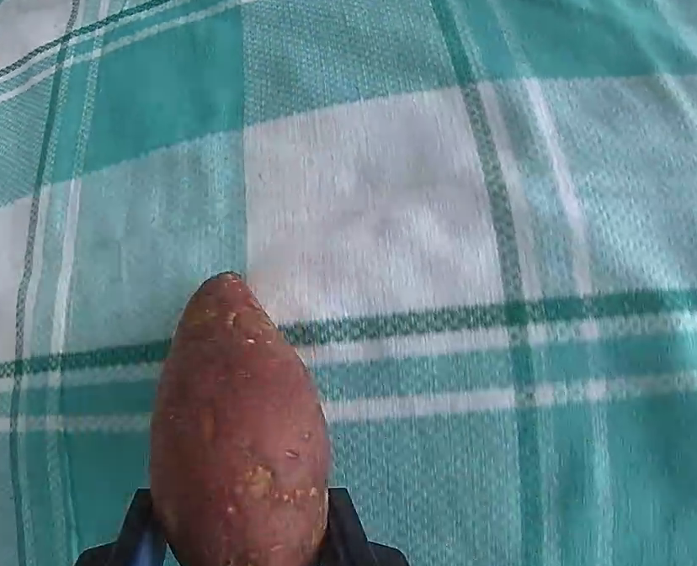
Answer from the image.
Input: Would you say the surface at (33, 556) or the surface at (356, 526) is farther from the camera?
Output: The surface at (33, 556)
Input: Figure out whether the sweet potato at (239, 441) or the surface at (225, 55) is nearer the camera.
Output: The sweet potato at (239, 441)
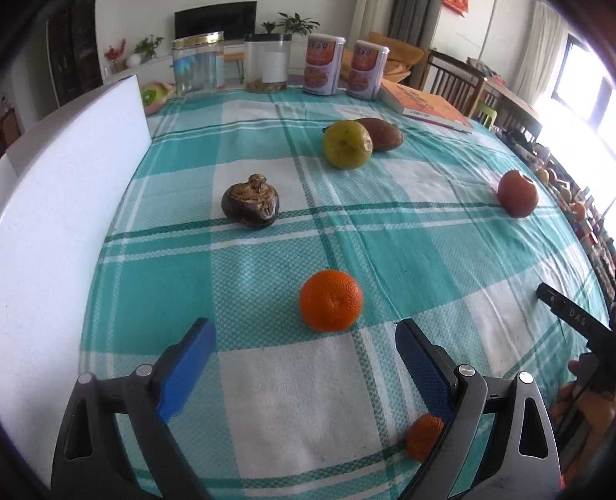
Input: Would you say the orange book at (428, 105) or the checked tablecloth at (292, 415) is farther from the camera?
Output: The orange book
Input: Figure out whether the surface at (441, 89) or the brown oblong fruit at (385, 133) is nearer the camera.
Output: The brown oblong fruit at (385, 133)
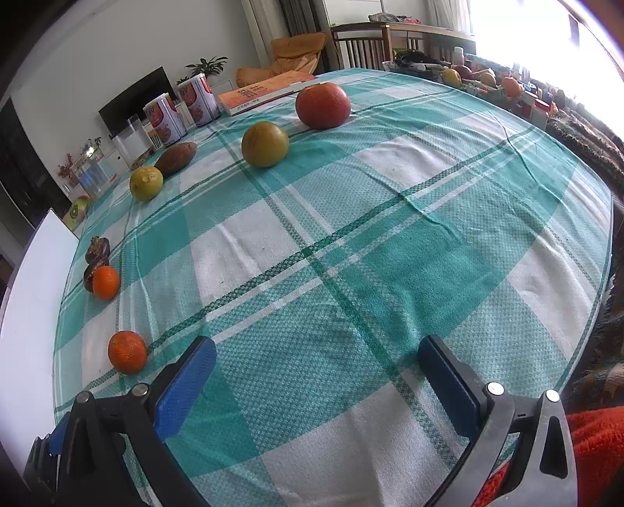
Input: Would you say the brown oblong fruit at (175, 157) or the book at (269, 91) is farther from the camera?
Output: The book
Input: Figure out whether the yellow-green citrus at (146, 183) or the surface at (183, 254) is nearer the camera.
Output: The surface at (183, 254)
